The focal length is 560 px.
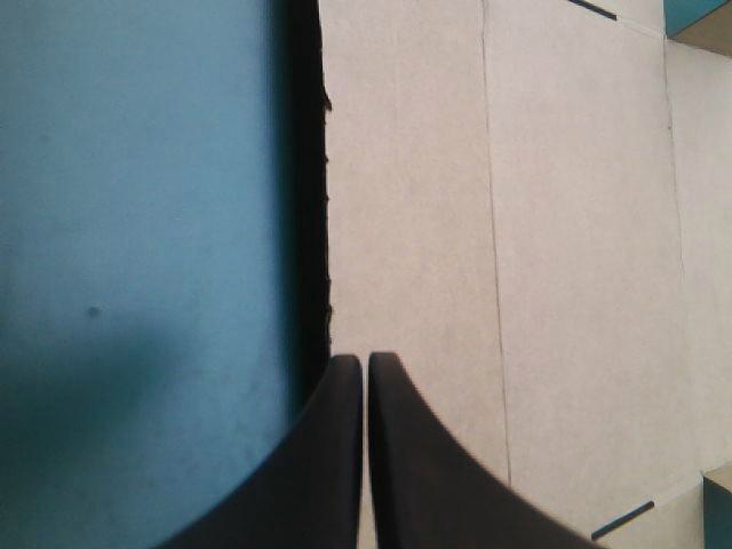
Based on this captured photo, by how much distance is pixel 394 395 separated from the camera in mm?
96

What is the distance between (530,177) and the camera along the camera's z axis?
28.5cm

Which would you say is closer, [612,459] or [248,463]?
[248,463]

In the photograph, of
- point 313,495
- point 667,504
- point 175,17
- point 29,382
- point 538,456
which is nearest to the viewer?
point 313,495

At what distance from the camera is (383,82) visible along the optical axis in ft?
0.766

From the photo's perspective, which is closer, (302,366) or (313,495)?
(313,495)

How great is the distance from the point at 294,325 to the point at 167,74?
9.3 cm

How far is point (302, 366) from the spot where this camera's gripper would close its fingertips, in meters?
0.084

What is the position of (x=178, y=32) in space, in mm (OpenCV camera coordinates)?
(-59, -69, 184)

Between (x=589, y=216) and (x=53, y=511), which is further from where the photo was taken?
(x=589, y=216)

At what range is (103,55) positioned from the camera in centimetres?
17.0

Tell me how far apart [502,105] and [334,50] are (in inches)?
3.86

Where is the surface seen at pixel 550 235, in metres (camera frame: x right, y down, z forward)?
(0.097, -0.006, 0.291)

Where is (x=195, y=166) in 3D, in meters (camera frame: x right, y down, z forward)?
(-0.054, -0.026, 0.184)

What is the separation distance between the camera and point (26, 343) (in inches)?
5.99

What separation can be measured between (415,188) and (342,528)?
188 millimetres

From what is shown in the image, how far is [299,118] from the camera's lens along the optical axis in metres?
0.208

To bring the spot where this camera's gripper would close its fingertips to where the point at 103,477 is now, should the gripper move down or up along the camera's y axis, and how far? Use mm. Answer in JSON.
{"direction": "down", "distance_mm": 34}

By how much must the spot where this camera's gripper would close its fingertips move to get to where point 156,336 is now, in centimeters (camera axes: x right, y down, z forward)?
(-6.4, -0.4, 5.2)

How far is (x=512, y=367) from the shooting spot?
266 mm

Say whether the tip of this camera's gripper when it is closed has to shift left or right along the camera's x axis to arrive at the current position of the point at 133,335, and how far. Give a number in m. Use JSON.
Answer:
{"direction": "left", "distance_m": 0.069}

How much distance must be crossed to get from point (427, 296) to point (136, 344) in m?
0.117

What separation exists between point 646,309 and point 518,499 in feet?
1.025

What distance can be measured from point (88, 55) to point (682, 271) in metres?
0.360

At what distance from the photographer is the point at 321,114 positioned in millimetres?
214

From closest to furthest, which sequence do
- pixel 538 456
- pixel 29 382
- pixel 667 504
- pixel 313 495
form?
1. pixel 313 495
2. pixel 29 382
3. pixel 538 456
4. pixel 667 504

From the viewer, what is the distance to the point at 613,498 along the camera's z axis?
303 millimetres
